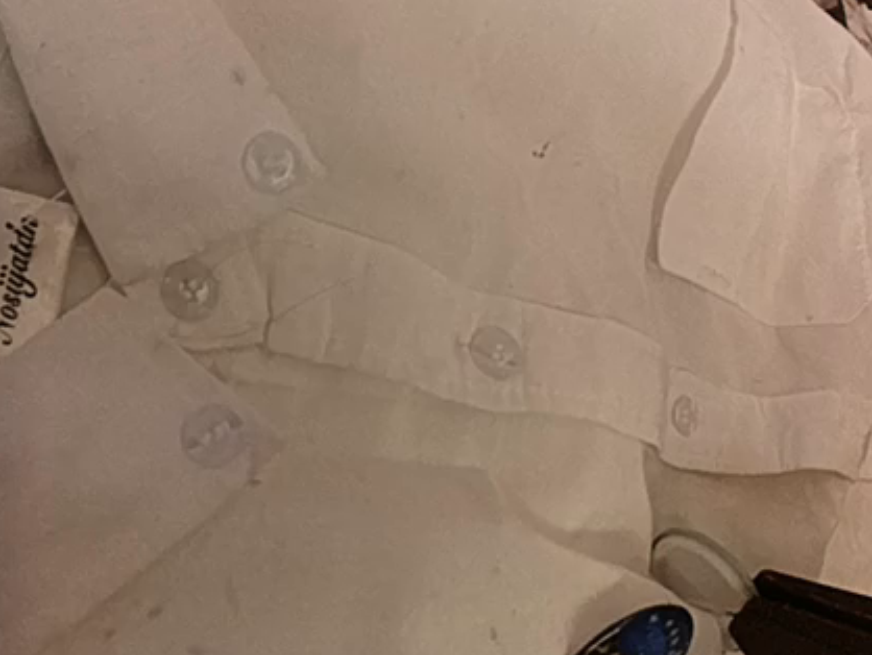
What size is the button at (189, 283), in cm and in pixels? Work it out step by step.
Actual span ≈ 1.2 cm
Opposite edges: (189, 259), (189, 320)
Span in pixels = 320 - 259 = 61 px
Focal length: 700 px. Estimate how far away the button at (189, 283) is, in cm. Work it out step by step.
Distance = focal length × actual span / span in pixels = 700 × 1.2 / 61 = 13.8 cm
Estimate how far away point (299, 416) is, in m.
0.150
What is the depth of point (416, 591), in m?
0.158
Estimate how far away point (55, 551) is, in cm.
11.8
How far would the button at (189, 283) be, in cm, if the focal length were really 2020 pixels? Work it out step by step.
Distance = focal length × actual span / span in pixels = 2020 × 1.2 / 61 = 39.7 cm
